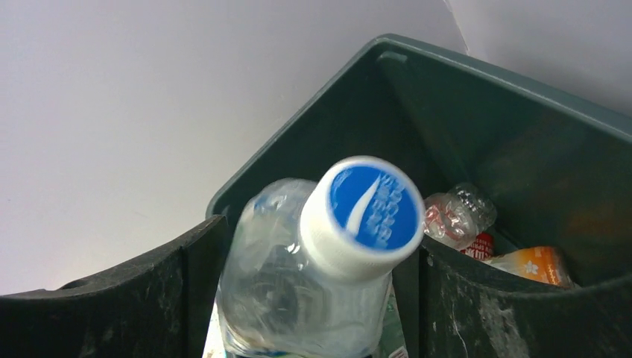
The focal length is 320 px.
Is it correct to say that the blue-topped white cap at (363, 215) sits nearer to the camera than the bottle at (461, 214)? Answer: yes
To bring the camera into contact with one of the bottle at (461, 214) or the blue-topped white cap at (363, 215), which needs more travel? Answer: the bottle
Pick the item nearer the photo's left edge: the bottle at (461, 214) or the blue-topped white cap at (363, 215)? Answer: the blue-topped white cap
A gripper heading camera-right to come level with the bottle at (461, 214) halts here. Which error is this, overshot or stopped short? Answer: stopped short
